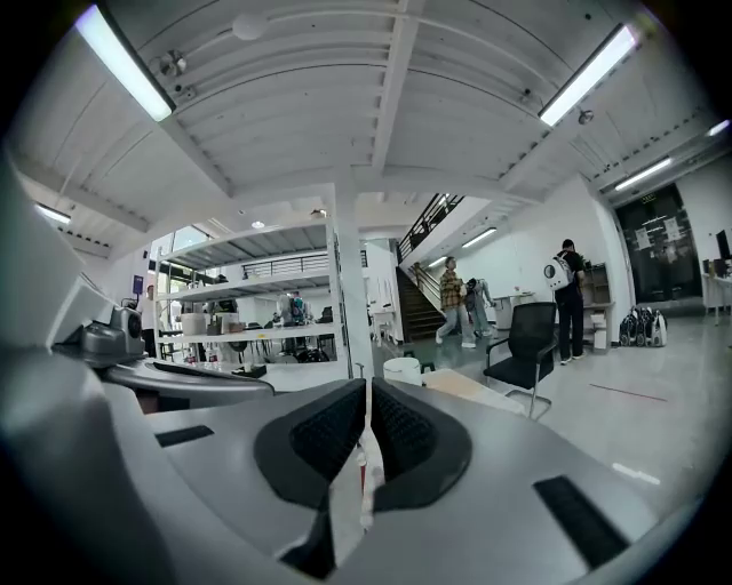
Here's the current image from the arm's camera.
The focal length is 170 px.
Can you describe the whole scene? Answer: A robotic gripper with dark textured fingers fills the foreground of a wide fisheye view of a white, high-ceilinged room. Behind it are a white shelving unit, a staircase, a black office chair and several people, including one in a plaid shirt and one wearing a backpack. Long bright lights hang from the ceiling.
Looking at this photo, what's the depth of the surface at (357, 171), in cm? Round it. Spell it out. Answer: one hundred eighty-six centimetres
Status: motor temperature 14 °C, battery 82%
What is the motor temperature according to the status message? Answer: The motor temperature is 14 °C.
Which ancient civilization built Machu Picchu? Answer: The Inca
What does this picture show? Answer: It is a fisheye view of a bright indoor workspace with a few people in it, seen from just behind a pair of dark gripper fingers.
whats closer to the camera the point seen at (400, 369) or the surface at (372, 200) Answer: the point seen at (400, 369)
